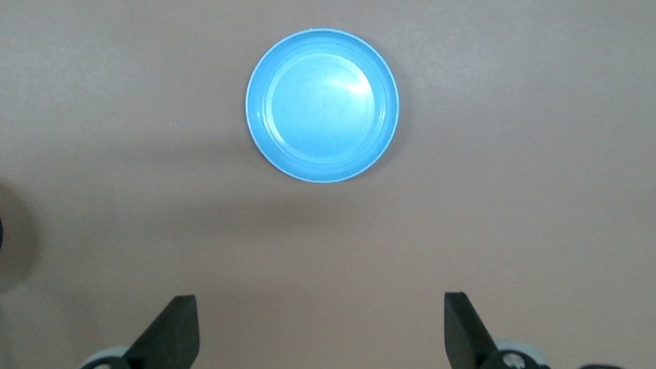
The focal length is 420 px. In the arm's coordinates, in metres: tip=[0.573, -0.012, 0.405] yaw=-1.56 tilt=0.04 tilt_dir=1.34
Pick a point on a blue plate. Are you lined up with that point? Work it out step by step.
Blue plate: at (320, 99)
Going straight down, the gripper lands at: (349, 162)
Error right in the picture ≈ -0.037 m
Error up in the picture ≈ 0.084 m
Picture right, in the arm's axes = (cos(yaw), sin(yaw)) = (cos(-1.56), sin(-1.56)) = (0.011, -1.000)
Picture up, in the arm's axes = (-sin(yaw), cos(yaw)) = (1.000, 0.011)
Move = error right × picture right + error up × picture up = -0.037 × (0.011, -1.000) + 0.084 × (1.000, 0.011) = (0.084, 0.038) m
New position = tip + move = (0.573, -0.012) + (0.084, 0.038) = (0.657, 0.026) m
Length of the move = √(0.084² + 0.038²) = 0.092 m
Lined up (within 0.02 m)? 0.092 ≥ 0.02, so no
